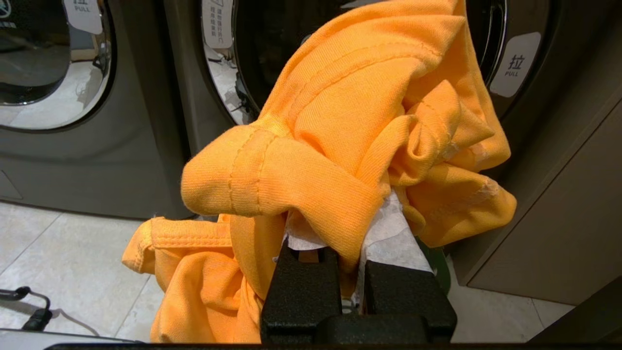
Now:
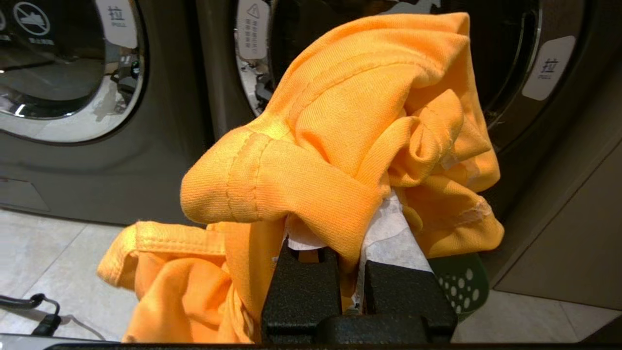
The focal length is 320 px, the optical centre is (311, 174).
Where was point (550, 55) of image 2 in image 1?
[516, 51]
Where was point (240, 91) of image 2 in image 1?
[209, 81]
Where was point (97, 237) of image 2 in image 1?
[71, 226]
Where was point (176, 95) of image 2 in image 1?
[145, 84]
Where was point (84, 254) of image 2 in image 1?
[56, 243]
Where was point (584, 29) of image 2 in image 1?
[550, 25]
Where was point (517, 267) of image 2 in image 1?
[490, 264]
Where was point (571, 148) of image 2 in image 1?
[541, 147]
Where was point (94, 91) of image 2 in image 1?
[62, 77]
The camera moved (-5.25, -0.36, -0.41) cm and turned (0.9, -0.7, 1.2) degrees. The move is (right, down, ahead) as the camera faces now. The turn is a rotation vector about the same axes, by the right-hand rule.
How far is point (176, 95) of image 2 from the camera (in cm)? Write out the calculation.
In image 1: (145, 84)
Lens distortion: small
Corrected for the turn = (145, 84) rotated by (-0.9, 0.7, -1.2) degrees = (149, 93)
Parallax in x = 149 - 176 = -27 px
Pixels from centre = 149 - 311 = -162 px
Depth = (focal length × move right - pixels from centre × move ahead) / parallax = (320 × (-5.25) - (-162) × (-0.41)) / (-27) = (-1680 - 66.42) / (-27) = -1746.42 / (-27) = 64.7 cm
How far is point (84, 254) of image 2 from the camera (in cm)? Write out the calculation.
In image 1: (56, 243)
Lens distortion: small
Corrected for the turn = (56, 243) rotated by (-0.9, 0.7, -1.2) degrees = (63, 253)
Parallax in x = 63 - 84 = -21 px
Pixels from centre = 63 - 311 = -248 px
Depth = (focal length × move right - pixels from centre × move ahead) / parallax = (320 × (-5.25) - (-248) × (-0.41)) / (-21) = (-1680 - 101.68) / (-21) = -1781.68 / (-21) = 84.8 cm
